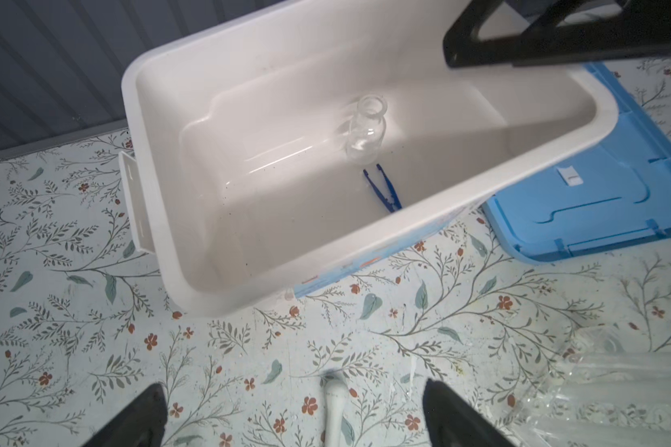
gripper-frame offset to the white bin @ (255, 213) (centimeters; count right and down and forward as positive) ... [-5.0, 4.5, 28.7]
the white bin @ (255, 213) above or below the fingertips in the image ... above
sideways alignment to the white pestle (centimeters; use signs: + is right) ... 4.3
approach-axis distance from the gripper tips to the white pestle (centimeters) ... 11.9
